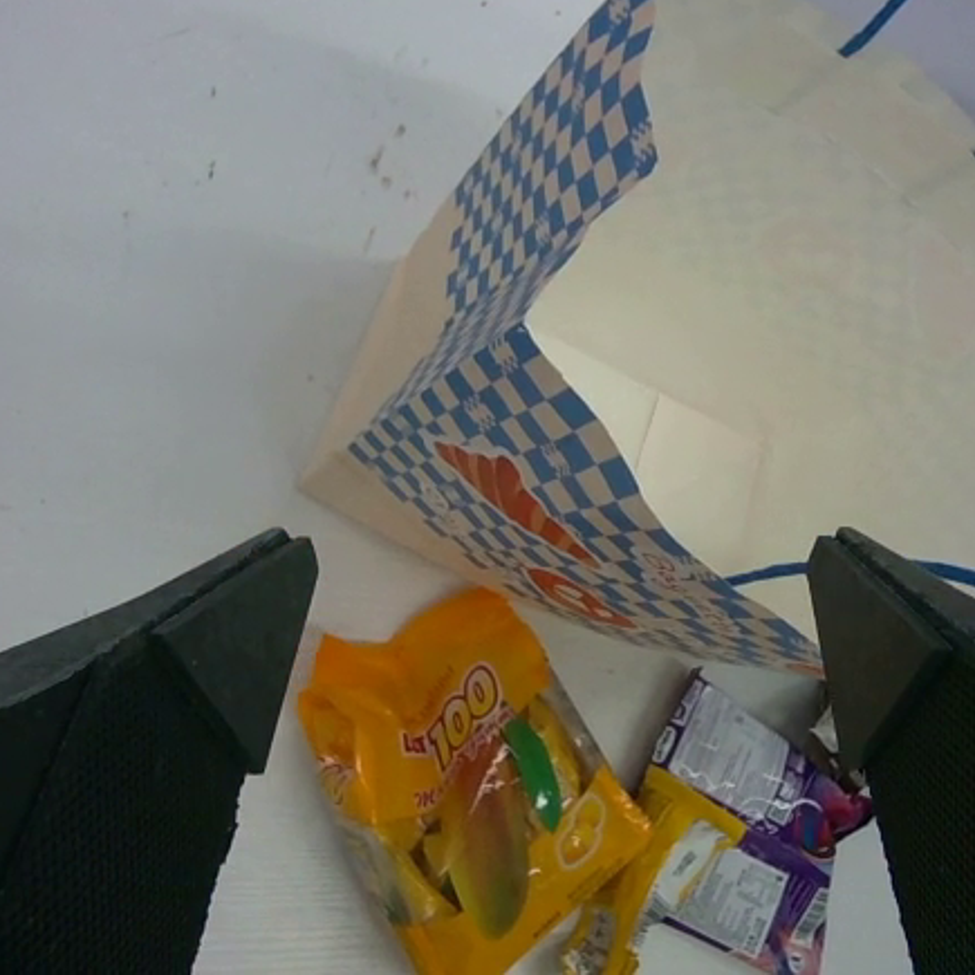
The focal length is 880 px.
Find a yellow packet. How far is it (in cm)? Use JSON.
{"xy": [487, 816], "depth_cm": 39.1}
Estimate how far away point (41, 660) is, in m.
0.096
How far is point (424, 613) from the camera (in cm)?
48.0
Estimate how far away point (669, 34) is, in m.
0.329
